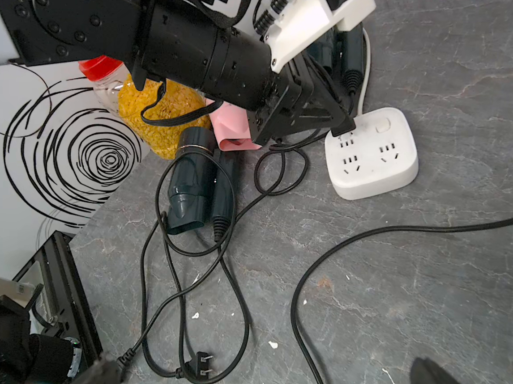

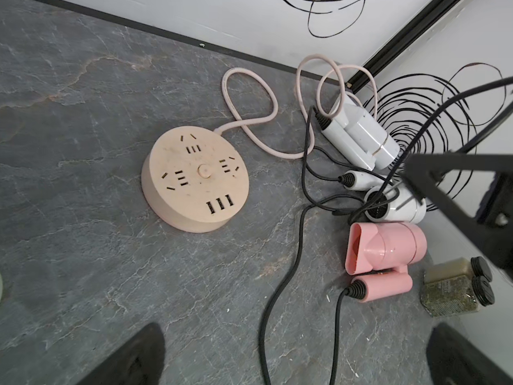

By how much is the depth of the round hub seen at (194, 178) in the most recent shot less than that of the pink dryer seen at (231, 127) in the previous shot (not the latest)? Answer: 17.1 centimeters
